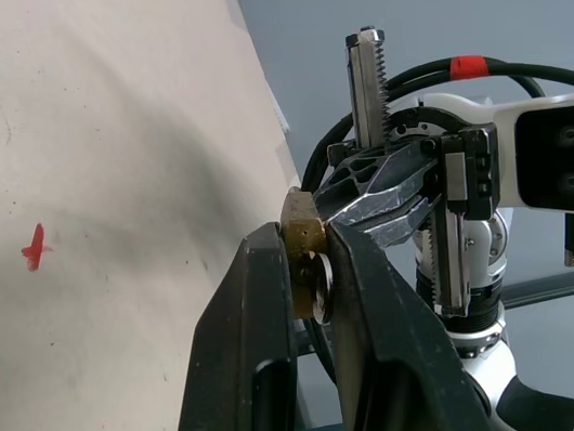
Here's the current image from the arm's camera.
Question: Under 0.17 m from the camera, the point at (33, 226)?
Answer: yes

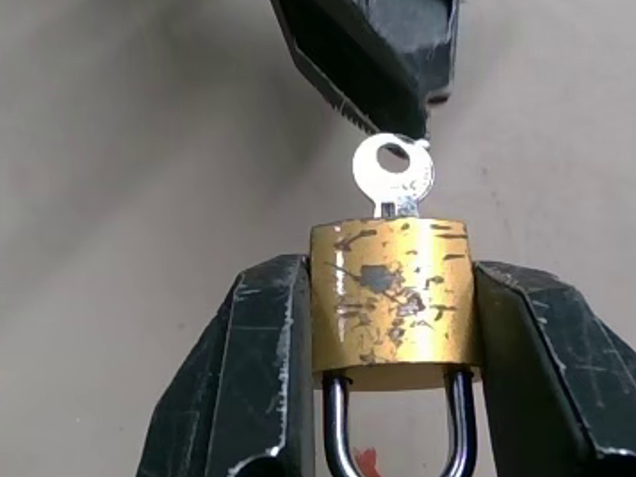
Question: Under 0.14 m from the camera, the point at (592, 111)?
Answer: no

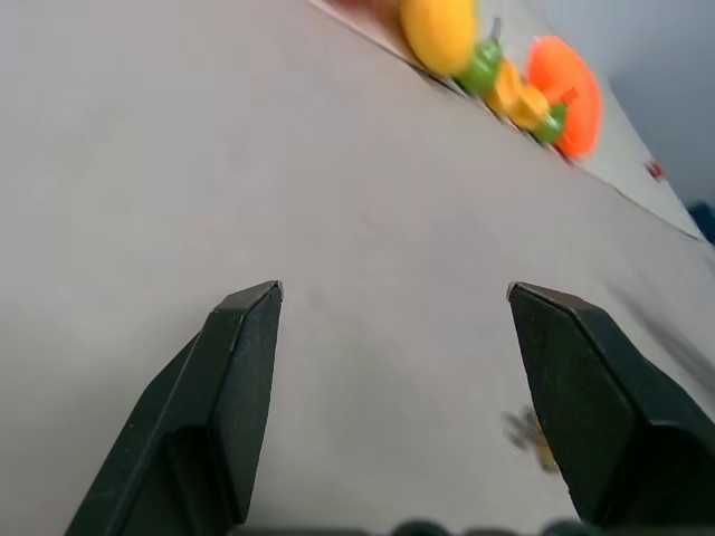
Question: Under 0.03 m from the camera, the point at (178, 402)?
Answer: no

